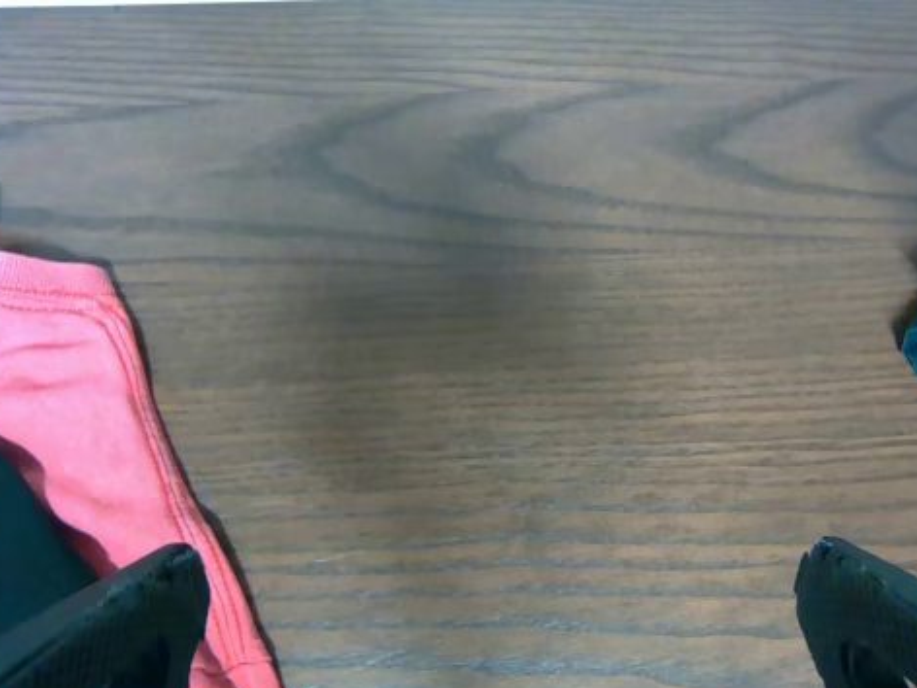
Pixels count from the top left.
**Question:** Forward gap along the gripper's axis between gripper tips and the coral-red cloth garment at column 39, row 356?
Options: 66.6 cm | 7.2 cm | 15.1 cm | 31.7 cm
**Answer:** 15.1 cm

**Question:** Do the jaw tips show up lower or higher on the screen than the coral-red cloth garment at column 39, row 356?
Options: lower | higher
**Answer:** lower

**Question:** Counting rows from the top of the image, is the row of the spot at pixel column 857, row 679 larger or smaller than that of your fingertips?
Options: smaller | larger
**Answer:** larger

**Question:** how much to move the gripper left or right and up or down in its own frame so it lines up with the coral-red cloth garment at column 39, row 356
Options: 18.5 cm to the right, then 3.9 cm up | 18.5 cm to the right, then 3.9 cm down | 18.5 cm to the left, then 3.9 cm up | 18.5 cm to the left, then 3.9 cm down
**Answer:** 18.5 cm to the left, then 3.9 cm down

